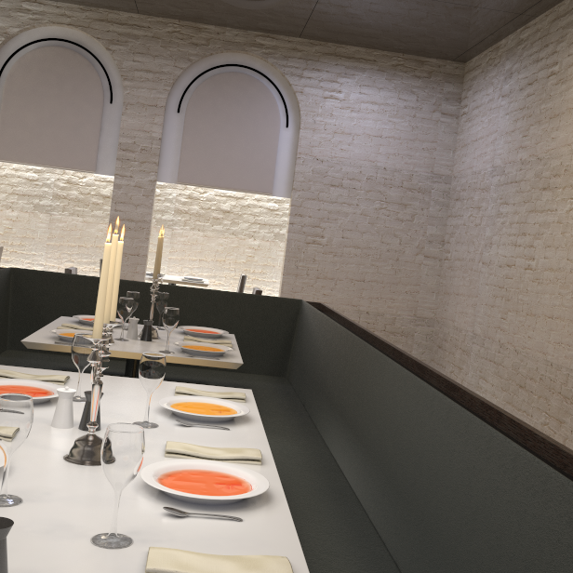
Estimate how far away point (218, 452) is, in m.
2.37
